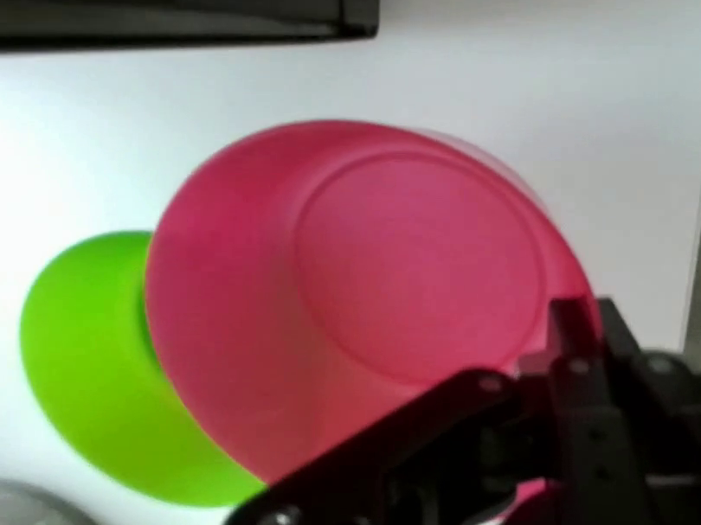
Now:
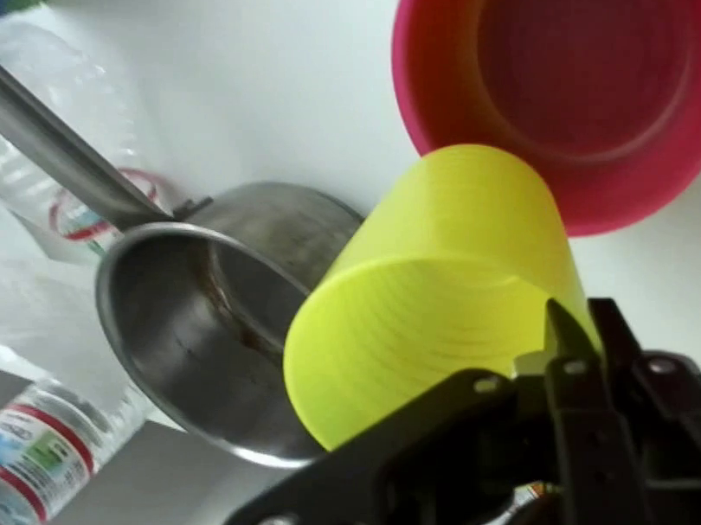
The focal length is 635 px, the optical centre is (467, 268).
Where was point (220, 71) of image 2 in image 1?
out of view
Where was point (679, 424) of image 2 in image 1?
on the gripper
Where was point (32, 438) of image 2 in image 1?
out of view
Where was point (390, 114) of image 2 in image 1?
hidden
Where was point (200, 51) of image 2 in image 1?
out of view
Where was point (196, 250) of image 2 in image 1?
out of view
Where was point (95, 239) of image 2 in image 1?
out of view
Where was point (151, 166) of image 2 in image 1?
out of view
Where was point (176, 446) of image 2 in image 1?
out of view
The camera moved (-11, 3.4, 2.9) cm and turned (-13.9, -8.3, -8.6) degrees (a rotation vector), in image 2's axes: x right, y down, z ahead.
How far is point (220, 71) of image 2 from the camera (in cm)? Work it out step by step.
Match in image 1: out of view, so can't triangulate
Depth ~ 32.2 cm
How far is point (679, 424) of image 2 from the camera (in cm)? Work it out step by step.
Match in image 1: it moves with the camera, so can't triangulate
Depth ~ 10.4 cm
